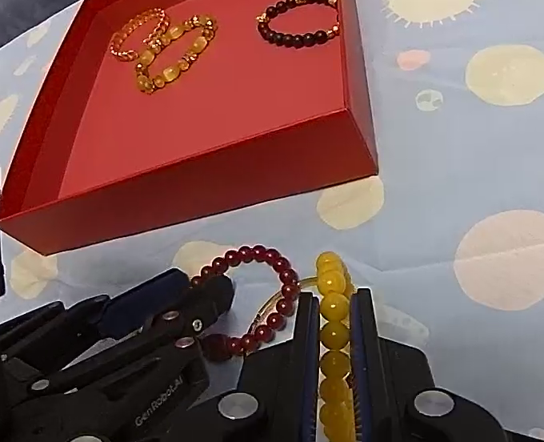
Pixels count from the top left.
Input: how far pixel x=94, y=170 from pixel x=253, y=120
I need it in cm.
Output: 13.1 cm
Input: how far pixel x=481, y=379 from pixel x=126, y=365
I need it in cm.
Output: 13.1 cm
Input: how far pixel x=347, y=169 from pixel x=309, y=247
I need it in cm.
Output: 4.1 cm
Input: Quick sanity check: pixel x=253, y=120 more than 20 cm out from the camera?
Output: yes
